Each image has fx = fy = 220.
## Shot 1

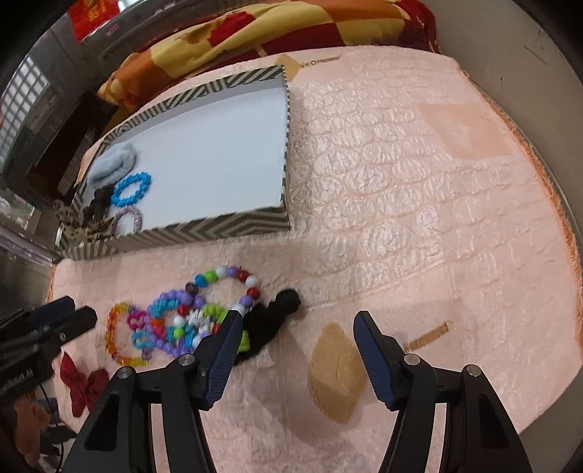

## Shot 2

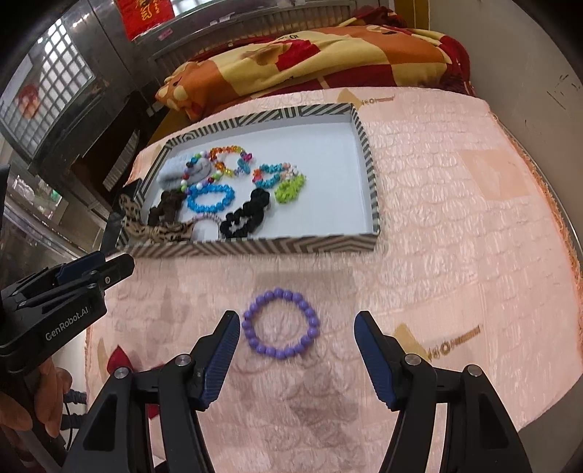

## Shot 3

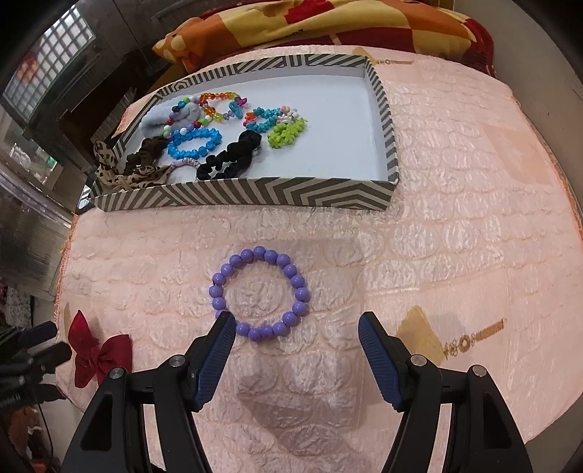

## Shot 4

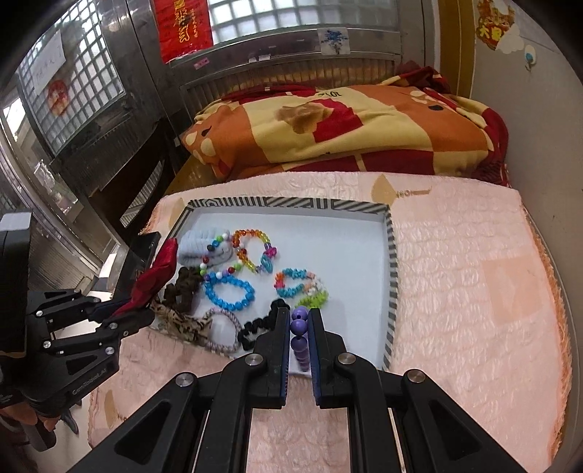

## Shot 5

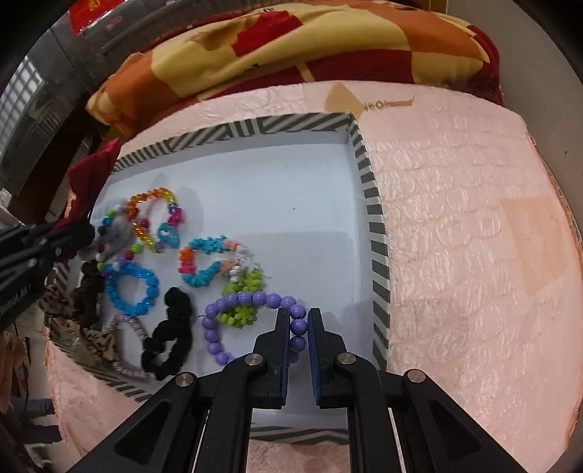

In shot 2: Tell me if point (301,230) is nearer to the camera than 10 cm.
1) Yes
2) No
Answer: 2)
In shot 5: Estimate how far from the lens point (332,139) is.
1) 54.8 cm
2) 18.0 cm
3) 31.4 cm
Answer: 2)
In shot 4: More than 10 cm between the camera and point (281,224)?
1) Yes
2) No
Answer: 1)
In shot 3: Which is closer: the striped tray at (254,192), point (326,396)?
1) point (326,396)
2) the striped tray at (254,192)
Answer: 1)
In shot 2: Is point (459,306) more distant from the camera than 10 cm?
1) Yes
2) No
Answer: 1)
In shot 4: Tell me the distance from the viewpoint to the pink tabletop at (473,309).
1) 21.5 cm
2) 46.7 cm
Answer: 1)
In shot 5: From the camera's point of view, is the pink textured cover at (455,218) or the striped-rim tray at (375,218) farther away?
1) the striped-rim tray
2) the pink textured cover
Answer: 2)
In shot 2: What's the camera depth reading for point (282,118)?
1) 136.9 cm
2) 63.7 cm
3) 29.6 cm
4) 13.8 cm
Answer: 3)
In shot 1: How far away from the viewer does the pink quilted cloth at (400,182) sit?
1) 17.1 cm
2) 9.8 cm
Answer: 1)
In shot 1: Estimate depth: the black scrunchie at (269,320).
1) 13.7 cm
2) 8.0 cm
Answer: 1)
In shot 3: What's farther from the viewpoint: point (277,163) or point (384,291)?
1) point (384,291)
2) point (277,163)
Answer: 2)
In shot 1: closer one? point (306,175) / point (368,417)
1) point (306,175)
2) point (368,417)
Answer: 2)
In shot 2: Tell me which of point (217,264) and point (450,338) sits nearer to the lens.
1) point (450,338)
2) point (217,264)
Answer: 1)
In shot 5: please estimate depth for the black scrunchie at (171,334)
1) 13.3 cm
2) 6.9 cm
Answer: 1)
